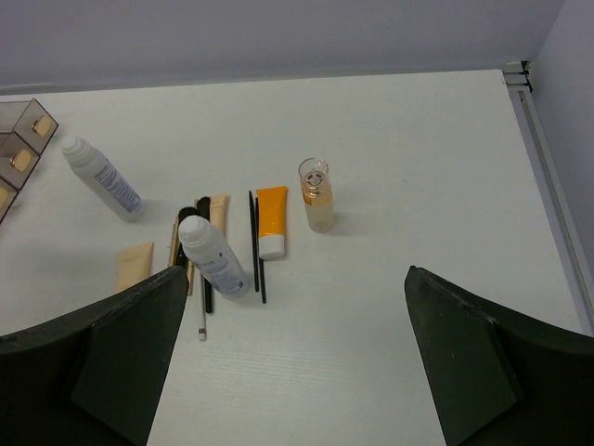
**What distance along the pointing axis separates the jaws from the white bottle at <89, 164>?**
around 26.5 cm

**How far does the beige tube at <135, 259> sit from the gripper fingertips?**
around 42.2 cm

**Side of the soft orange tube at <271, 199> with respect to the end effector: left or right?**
left

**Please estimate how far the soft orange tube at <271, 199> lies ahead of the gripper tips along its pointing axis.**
around 28.8 cm

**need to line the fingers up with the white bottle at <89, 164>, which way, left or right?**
left

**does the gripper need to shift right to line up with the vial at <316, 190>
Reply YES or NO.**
YES

